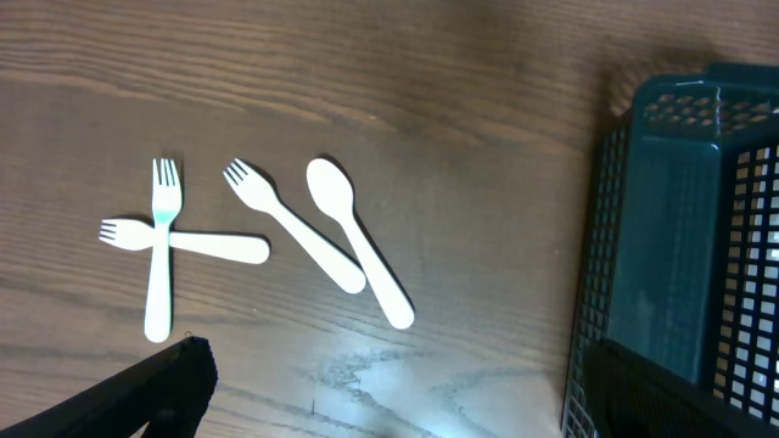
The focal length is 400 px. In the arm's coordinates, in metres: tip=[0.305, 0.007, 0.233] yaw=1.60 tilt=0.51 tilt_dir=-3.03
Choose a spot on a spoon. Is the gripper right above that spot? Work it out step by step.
Spoon: pixel (377, 274)
Where the gripper would land: (403, 275)
Offset right in the image: about -0.022 m
Offset up in the image: about 0.001 m
Image right, in the arm's axes = (cos(yaw), sin(yaw)) = (cos(1.60), sin(1.60)) = (-0.029, 1.000)
Image up, in the arm's axes = (-sin(yaw), cos(yaw)) = (-1.000, -0.029)
Move = offset right * image right + offset up * image up = -0.022 * (-0.029, 1.000) + 0.001 * (-1.000, -0.029) = (0.000, -0.022) m
New position = tip + move = (0.305, 0.007) + (0.000, -0.022) = (0.305, -0.015) m
Length of the move = sqrt(0.000^2 + (-0.022)^2) = 0.022 m
Lined up (within 0.02 m)? 0.022 >= 0.02, so no
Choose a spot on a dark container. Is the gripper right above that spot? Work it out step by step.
Dark container: pixel (682, 243)
Where the gripper would land: (403, 275)
Offset right in the image: about 0.230 m
Offset up in the image: about 0.028 m
Image right, in the arm's axes = (cos(yaw), sin(yaw)) = (cos(1.60), sin(1.60)) = (-0.029, 1.000)
Image up, in the arm's axes = (-sin(yaw), cos(yaw)) = (-1.000, -0.029)
Move = offset right * image right + offset up * image up = 0.230 * (-0.029, 1.000) + 0.028 * (-1.000, -0.029) = (-0.035, 0.229) m
New position = tip + move = (0.305, 0.007) + (-0.035, 0.229) = (0.270, 0.236) m
Length of the move = sqrt((-0.035)^2 + 0.229^2) = 0.232 m
Lined up (within 0.02 m)? 0.232 >= 0.02, so no
